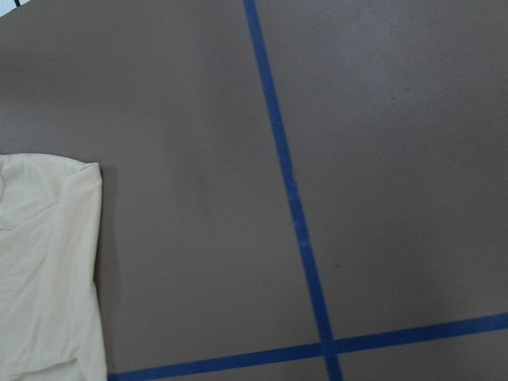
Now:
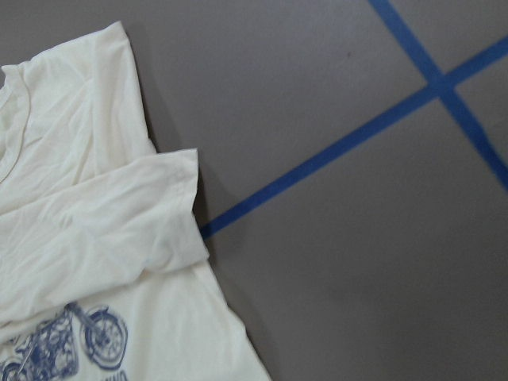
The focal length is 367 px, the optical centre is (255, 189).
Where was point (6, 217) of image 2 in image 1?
out of view
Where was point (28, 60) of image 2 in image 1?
[10, 155]
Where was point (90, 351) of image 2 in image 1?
out of view
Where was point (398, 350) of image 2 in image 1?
out of view
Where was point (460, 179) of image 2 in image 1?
out of view
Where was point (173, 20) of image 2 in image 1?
[139, 188]
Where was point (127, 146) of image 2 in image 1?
[72, 282]
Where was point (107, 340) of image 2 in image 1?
out of view
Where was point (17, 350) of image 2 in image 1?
out of view
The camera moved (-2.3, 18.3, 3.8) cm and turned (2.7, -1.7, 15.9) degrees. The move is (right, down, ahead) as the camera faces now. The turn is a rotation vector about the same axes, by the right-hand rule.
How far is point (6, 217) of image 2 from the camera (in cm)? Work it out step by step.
In image 1: out of view, so can't triangulate
Estimated depth ≈ 36.1 cm
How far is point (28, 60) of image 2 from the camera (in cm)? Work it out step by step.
In image 1: (10, 155)
Lens distortion: small
Corrected for the turn = (10, 155) rotated by (-2.7, 1.7, -15.9) degrees = (27, 238)
Shift in y = 238 - 60 = 178 px
Pixels from centre = 238 - 189 = 49 px
Depth = (focal length * move down - pixels from centre * move ahead) / shift = (367 * 18.3 - 49 * 3.8) / 178 = (6716.1 - 186.2) / 178 = 6529.9 / 178 = 36.7 cm
